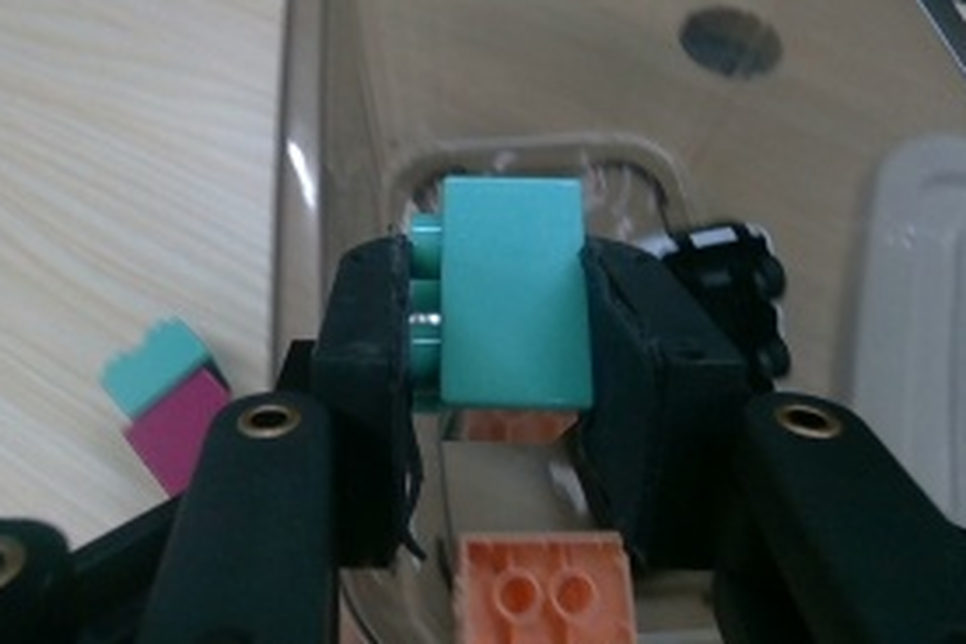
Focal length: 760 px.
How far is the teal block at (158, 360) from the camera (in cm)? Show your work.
Actual span ≈ 3.1 cm
Edge pixels: (114, 396), (194, 333)
Apparent span = sqrt((194 - 114)^2 + (396 - 333)^2) = 102 px
Distance = focal length * actual span / apparent span = 760 * 3.1 / 102 = 23.1 cm
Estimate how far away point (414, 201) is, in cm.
31.3
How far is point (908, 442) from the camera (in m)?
0.255
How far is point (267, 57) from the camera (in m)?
0.358
